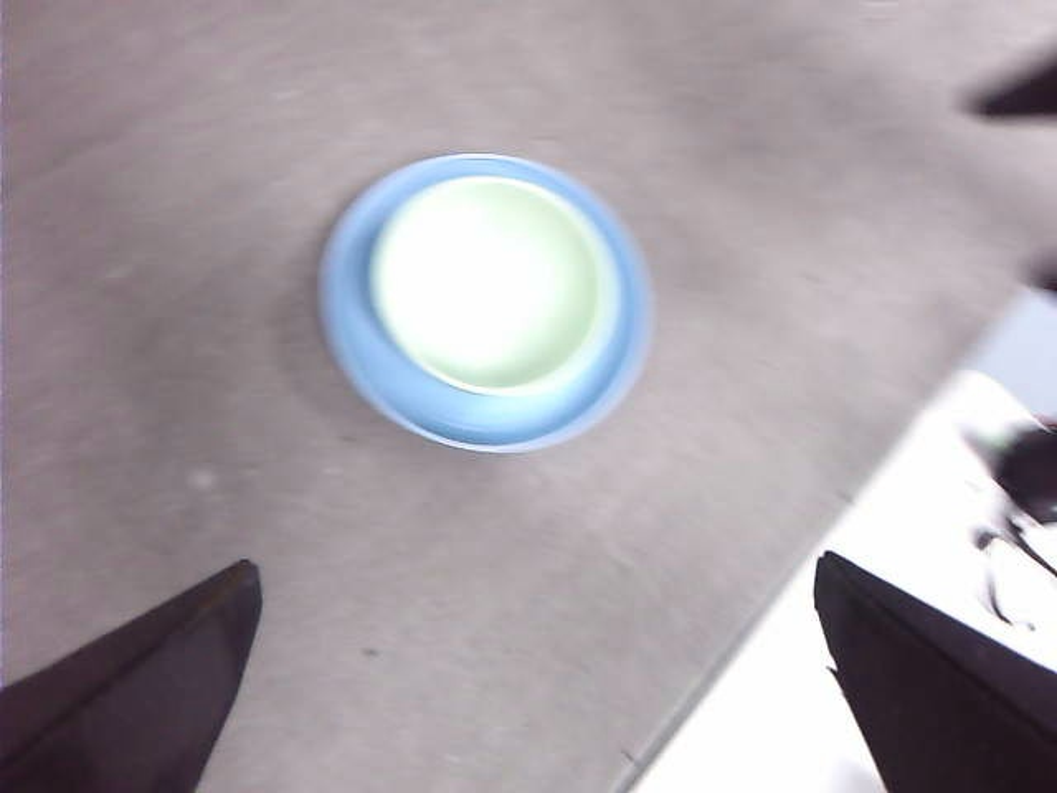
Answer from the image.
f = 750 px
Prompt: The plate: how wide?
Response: 20.7 cm.

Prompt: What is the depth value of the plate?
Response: 45.4 cm.

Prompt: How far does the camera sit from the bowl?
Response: 49.8 cm.

